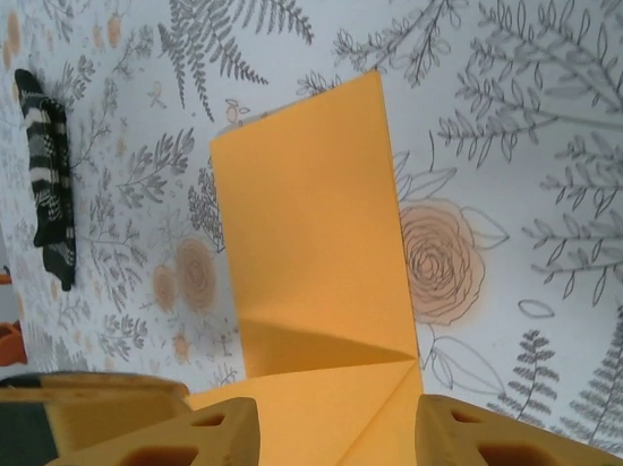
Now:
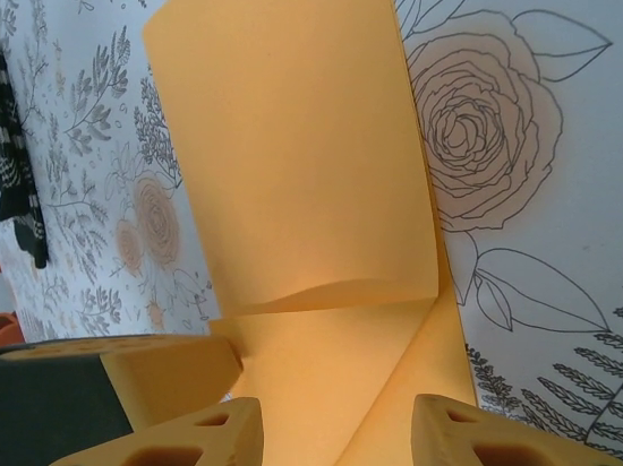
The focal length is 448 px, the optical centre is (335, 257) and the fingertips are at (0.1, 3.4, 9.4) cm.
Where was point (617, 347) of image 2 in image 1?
[509, 405]
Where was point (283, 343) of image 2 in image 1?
[291, 382]
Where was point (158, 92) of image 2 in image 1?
[214, 181]
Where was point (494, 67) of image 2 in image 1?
[450, 232]
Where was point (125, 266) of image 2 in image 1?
[157, 302]
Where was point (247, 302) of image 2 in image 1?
[268, 347]
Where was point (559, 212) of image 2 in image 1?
[481, 321]
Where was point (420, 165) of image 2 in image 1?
[404, 278]
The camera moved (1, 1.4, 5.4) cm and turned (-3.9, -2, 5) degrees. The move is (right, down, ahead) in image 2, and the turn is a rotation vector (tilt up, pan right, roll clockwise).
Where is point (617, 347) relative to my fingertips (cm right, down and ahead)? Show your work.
Same point in image 1: (509, 405)
Lens distortion: small
With the camera's turn undone = (509, 405) rotated by (3.9, 2, -5) degrees = (535, 358)
Shift in x = 535 - 617 = -82 px
Pixels from centre = 535 - 335 = 200 px
Depth = (focal length × move right - pixels from centre × move ahead) / shift = (448 × 1 - 200 × 5.4) / (-82) = (448 - 1080) / (-82) = -632 / (-82) = 7.7 cm
Right of the camera = (x - centre x) × depth / focal length = (617 - 335) × 7.7 / 448 = 4.8 cm
Down from the camera = (y - centre y) × depth / focal length = (347 - 257) × 7.7 / 448 = 1.5 cm
Offset = (right, down, depth) - fingertips = (4.8, 1.5, 7.7) - (0.1, 3.4, 9.4) = (4.7, -1.9, -1.7) cm
Between the fingers? no
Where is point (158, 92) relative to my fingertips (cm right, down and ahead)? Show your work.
Same point in image 1: (214, 181)
Lens distortion: small
With the camera's turn undone = (214, 181) rotated by (3.9, 2, -5) degrees = (222, 160)
Shift in y = 160 - 92 = 68 px
Pixels from centre = 160 - 257 = -97 px
Depth = (focal length × move down - pixels from centre × move ahead) / shift = (448 × 1.4 - (-97) × 5.4) / 68 = (627.2 - (-523.8)) / 68 = 1151 / 68 = 16.9 cm
Right of the camera = (x - centre x) × depth / focal length = (158 - 335) × 16.9 / 448 = -6.7 cm
Down from the camera = (y - centre y) × depth / focal length = (92 - 257) × 16.9 / 448 = -6.2 cm
Offset = (right, down, depth) - fingertips = (-6.7, -6.2, 16.9) - (0.1, 3.4, 9.4) = (-6.8, -9.6, 7.5) cm
Between the fingers? no
